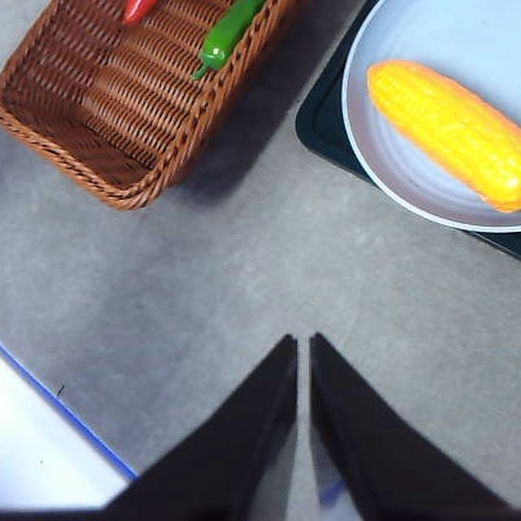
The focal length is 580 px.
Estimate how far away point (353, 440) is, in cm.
7.8
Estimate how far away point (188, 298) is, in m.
0.414
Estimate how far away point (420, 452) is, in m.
0.076
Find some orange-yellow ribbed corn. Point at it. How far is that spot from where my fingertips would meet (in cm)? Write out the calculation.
Where the fingertips would meet: pixel (305, 350), depth ≈ 12.3 cm
Orange-yellow ribbed corn: pixel (462, 131), depth ≈ 32.9 cm
Forward = object depth - fingertip depth = 32.9 - 12.3 = 20.6 cm
Right of the fingertips ≈ 9.1 cm
Down from the fingertips ≈ -7.6 cm
Straight-line distance = √(forward² + right² + down²) = √(20.6² + 9.1² + (-7.6)²) = 23.8 cm
